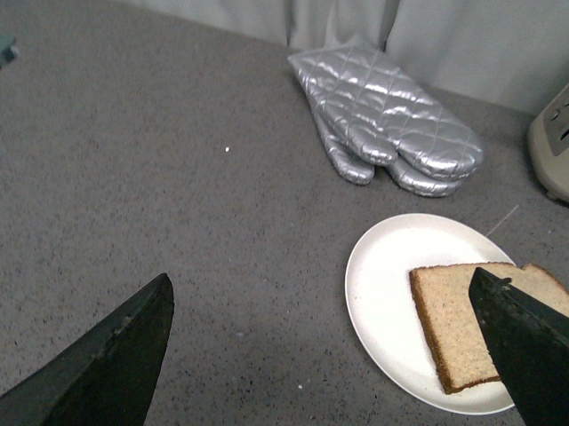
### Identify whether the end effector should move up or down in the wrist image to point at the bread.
down

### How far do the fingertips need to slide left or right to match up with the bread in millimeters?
right 138 mm

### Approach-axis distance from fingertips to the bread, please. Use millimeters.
179 mm

